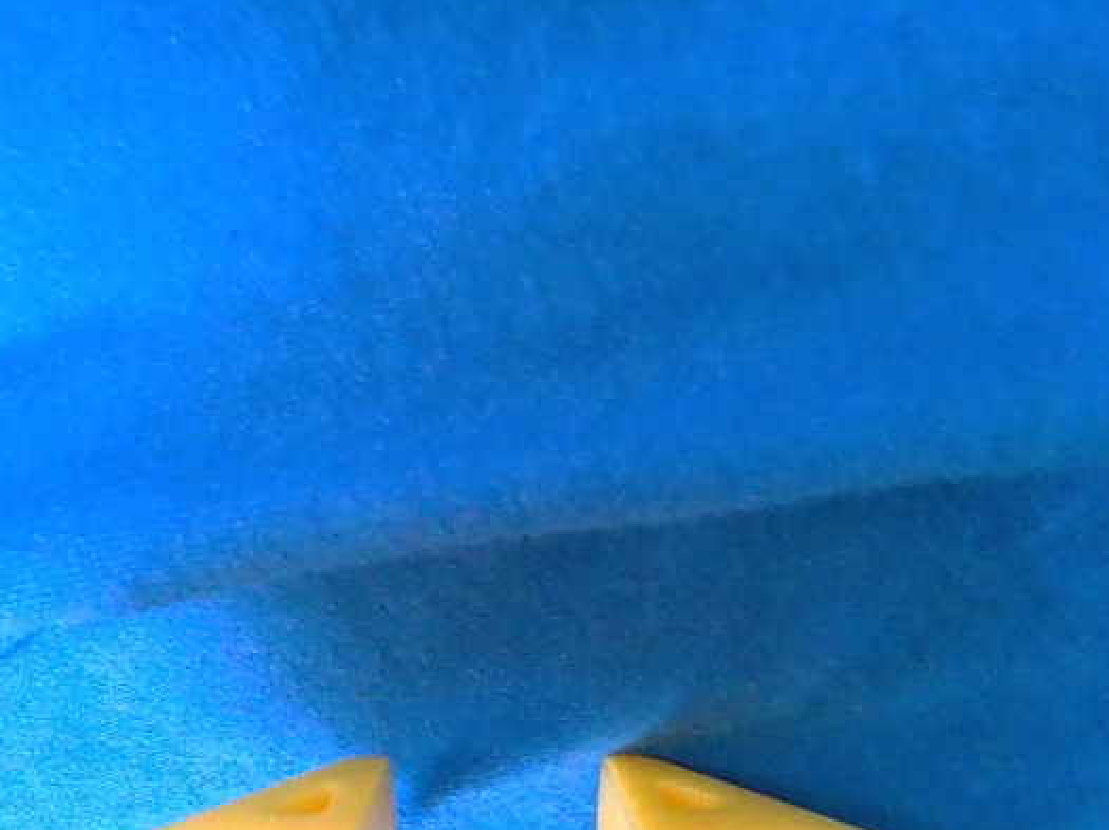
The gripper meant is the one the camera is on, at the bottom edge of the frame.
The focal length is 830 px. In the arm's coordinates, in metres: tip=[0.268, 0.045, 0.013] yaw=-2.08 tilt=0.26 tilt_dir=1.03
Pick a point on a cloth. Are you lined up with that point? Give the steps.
Cloth: at (448, 292)
Going straight down, the gripper lands at: (500, 778)
Error right in the picture ≈ -0.005 m
Error up in the picture ≈ 0.056 m
Picture right, in the arm's axes = (cos(yaw), sin(yaw)) = (cos(-2.08), sin(-2.08)) = (-0.487, -0.873)
Picture up, in the arm's axes = (-sin(yaw), cos(yaw)) = (0.873, -0.487)
Move = error right × picture right + error up × picture up = -0.005 × (-0.487, -0.873) + 0.056 × (0.873, -0.487) = (0.051, -0.023) m
New position = tip + move = (0.268, 0.045) + (0.051, -0.023) = (0.319, 0.022) m
Distance to move = √(0.051² + (-0.023)²) = 0.056 m
Lined up (within 0.02 m)? 0.056 ≥ 0.02, so no
